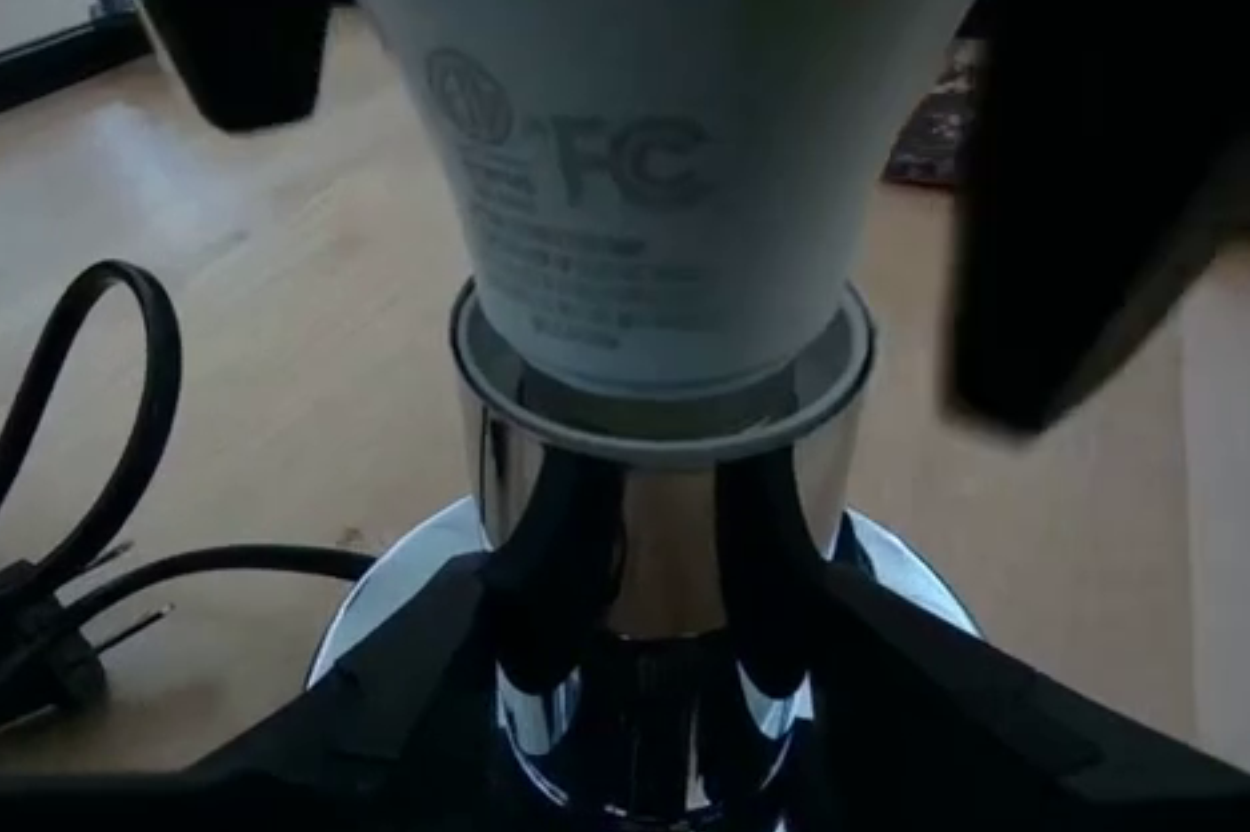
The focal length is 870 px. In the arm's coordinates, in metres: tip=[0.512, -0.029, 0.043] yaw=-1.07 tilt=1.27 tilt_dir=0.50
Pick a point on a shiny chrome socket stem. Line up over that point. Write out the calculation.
Shiny chrome socket stem: at (638, 537)
Going straight down, the gripper lands at: (648, 767)
Gap right in the picture ≈ -0.003 m
Gap up in the picture ≈ -0.016 m (measured parallel to the ground, though from here the point appears above the landing spot)
Picture right, in the arm's axes = (cos(yaw), sin(yaw)) = (cos(-1.07), sin(-1.07)) = (0.480, -0.877)
Picture up, in the arm's axes = (-sin(yaw), cos(yaw)) = (0.877, 0.480)
Move = gap right × picture right + gap up × picture up = -0.003 × (0.480, -0.877) + (-0.016) × (0.877, 0.480) = (-0.015, -0.005) m
Target = tip + move = (0.512, -0.029) + (-0.015, -0.005) = (0.497, -0.034) m
Length of the move = √((-0.015)² + (-0.005)²) = 0.016 m
Lined up before moving (within 0.02 m)? 0.016 < 0.02, so yes
